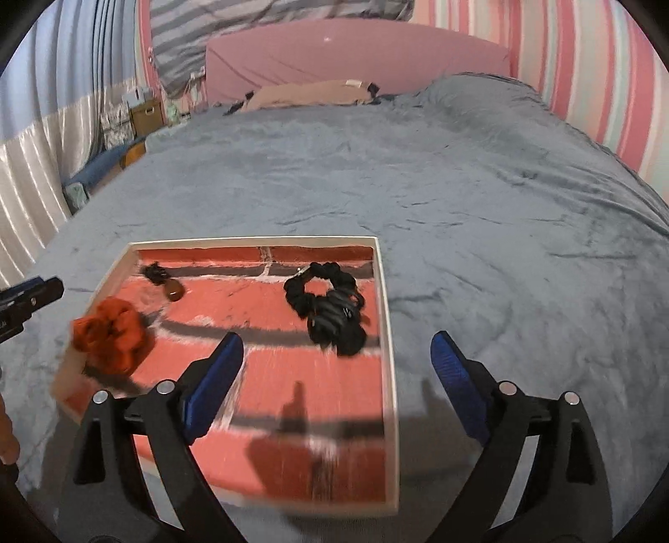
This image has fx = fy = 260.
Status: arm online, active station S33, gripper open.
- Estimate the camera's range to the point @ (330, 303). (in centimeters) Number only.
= 19.3
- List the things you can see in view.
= A bed with a grey cover, a brick-patterned tray, a black scrunchie-like item, an orange-red bunched item, a small brown piece, a pink headboard, curtains and gripper jaws.
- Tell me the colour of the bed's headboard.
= The headboard is pink.
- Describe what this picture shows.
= A white-rimmed tray with a red brick pattern sits on a grey bedspread, holding a black scrunchie-like item, an orange-red bunched item and a small brown piece, with black gripper jaws in the foreground.
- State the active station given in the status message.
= S33
